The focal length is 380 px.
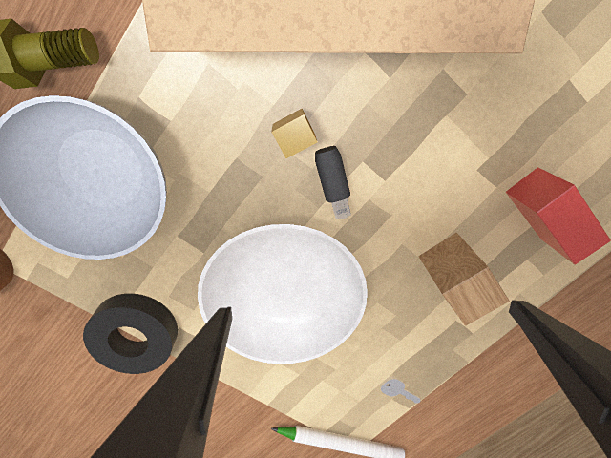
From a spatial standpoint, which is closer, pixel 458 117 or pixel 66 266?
pixel 458 117

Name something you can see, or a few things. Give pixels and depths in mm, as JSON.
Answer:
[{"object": "bowl", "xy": [284, 293], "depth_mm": 316}, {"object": "block", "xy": [293, 134], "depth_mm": 237}, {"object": "plug", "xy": [333, 179], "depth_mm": 264}, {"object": "bolt", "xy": [41, 52], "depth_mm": 213}]

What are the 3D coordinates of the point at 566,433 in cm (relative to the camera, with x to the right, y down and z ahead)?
(98.2, 77.0, 144.0)

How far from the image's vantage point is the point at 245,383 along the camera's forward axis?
0.363 metres

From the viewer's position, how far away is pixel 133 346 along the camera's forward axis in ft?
1.079

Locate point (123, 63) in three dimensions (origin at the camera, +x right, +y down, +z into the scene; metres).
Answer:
(-0.114, -0.104, 0.240)

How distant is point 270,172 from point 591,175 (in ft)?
0.786

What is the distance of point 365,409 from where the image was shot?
0.386m

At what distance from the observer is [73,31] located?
8.40 inches

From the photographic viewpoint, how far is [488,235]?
1.001ft

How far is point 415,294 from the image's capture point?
1.073 ft

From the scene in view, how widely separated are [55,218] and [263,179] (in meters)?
0.145

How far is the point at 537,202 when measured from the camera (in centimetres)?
25.8

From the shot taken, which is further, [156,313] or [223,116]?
[156,313]

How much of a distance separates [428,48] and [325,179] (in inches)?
4.46

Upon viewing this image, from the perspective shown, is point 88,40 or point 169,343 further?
point 169,343

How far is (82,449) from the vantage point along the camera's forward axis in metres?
0.393

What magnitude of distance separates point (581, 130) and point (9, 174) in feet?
1.266
